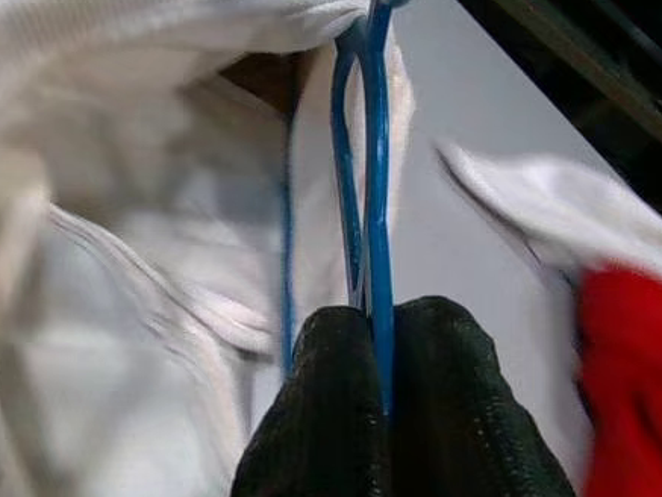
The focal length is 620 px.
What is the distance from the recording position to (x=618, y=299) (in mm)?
315

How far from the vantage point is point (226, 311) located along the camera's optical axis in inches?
7.09

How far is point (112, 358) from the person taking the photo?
151 mm

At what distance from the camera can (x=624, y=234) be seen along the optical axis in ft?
1.293

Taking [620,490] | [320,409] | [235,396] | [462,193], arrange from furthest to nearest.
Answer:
1. [462,193]
2. [620,490]
3. [235,396]
4. [320,409]

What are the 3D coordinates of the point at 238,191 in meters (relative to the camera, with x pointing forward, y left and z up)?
(0.215, 0.033, 0.020)

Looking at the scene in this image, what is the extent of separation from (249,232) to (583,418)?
0.587 feet

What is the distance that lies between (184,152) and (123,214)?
0.039 m

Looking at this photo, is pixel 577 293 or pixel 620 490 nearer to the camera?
pixel 620 490

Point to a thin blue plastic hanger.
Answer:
(362, 179)

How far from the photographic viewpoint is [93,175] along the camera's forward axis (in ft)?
0.596

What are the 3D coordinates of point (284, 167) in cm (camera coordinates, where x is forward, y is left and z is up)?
(23.5, 1.8, 3.1)

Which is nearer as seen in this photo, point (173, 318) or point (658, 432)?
point (173, 318)

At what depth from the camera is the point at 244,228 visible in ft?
0.680

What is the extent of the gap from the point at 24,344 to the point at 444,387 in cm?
10.7

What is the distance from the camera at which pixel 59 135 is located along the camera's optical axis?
0.579ft

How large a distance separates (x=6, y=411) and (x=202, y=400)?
0.158ft

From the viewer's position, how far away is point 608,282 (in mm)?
327
